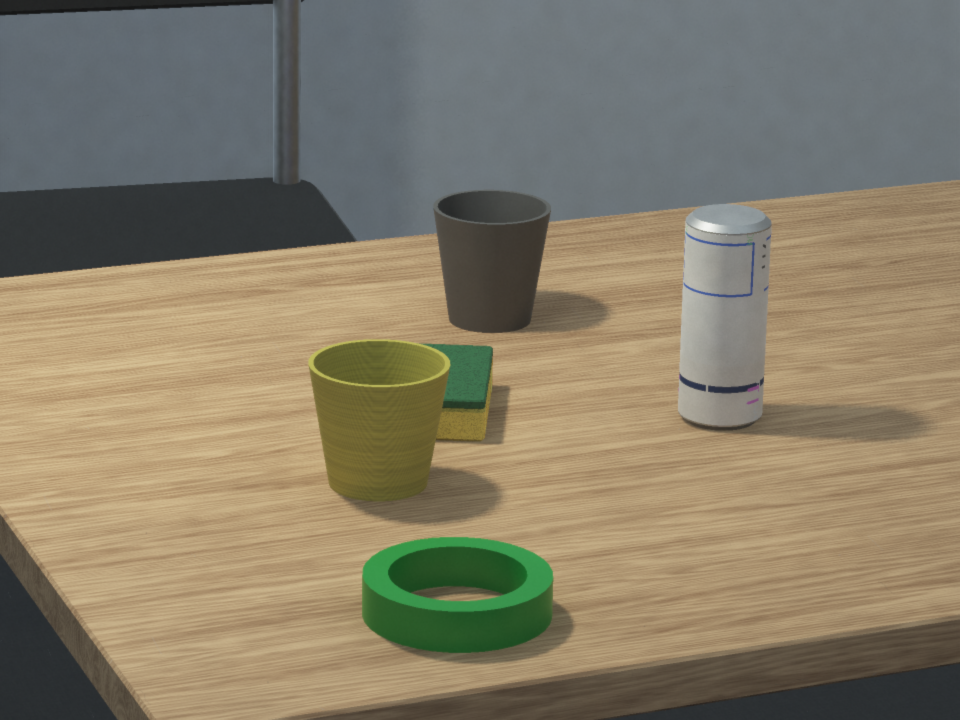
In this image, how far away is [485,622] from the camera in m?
1.896

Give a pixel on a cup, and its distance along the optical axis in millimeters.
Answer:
(491, 257), 2364 millimeters

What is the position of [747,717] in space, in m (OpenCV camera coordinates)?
(0.263, 0.351, 3.500)

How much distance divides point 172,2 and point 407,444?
4.905 feet

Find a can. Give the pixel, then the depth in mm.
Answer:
[724,316], 2195 mm

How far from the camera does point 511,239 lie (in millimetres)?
2360

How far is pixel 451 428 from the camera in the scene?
2194 millimetres

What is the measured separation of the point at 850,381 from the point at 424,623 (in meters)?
0.513

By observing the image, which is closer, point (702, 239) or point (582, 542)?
point (582, 542)

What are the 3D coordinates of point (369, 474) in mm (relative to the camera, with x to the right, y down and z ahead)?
(-65, 67, 2093)

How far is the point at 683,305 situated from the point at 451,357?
0.155 metres

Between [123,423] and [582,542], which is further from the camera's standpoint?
[123,423]

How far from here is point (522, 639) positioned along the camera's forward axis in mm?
1912

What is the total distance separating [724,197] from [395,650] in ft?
9.517

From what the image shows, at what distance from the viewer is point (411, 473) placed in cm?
210.0

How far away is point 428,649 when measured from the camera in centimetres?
190.1

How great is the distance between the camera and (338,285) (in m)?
2.480

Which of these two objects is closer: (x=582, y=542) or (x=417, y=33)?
(x=582, y=542)

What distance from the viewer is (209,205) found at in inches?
138.23
